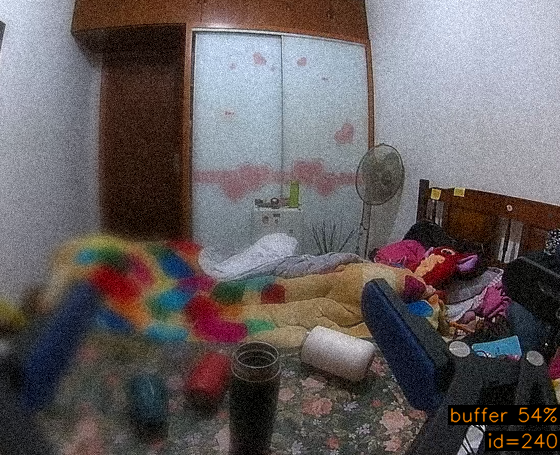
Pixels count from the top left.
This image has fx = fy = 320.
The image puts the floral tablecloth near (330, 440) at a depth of 43 centimetres.
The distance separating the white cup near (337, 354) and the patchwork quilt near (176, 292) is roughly 71 centimetres.
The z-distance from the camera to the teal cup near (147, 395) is 43 centimetres.
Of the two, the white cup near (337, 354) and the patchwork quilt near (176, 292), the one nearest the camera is the white cup.
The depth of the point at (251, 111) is 234 centimetres.
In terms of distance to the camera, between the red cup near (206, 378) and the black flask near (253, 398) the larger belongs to the red cup.
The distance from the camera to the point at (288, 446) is 42 centimetres.
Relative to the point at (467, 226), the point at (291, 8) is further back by 68 centimetres.
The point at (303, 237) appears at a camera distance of 257 centimetres.
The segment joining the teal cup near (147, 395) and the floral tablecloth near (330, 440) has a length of 30 centimetres.
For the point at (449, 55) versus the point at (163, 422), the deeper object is the point at (449, 55).
